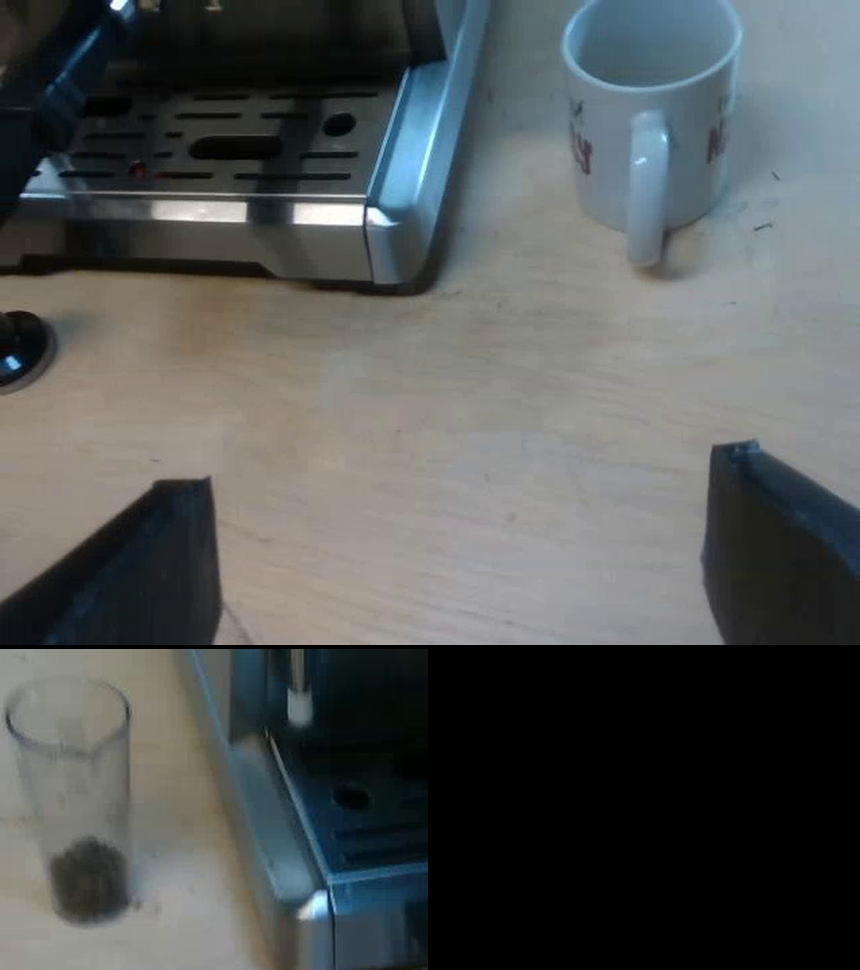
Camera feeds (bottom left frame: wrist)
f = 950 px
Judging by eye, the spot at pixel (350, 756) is 49 cm from the camera.
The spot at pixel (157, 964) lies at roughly 46 cm from the camera.
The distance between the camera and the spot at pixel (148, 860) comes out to 51 cm.
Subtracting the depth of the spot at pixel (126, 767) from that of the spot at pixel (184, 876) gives 7 cm.
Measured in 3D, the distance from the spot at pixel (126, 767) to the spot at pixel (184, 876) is 9 cm.
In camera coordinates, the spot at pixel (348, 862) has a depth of 44 cm.
